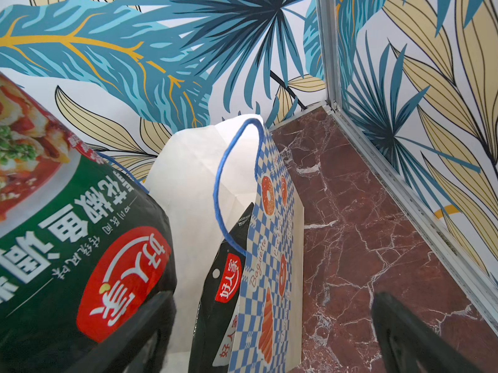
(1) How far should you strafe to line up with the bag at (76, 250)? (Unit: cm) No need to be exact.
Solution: 13 cm left to line up with the bag at (76, 250).
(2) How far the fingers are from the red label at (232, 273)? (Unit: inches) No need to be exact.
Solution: About 6 in.
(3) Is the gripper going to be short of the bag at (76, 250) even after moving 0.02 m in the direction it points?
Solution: Yep.
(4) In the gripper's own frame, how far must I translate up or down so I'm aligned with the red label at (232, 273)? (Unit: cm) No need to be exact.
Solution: The up/down offset of the red label at (232, 273) from the tool axis, in the gripper's frame, is 10 cm down.
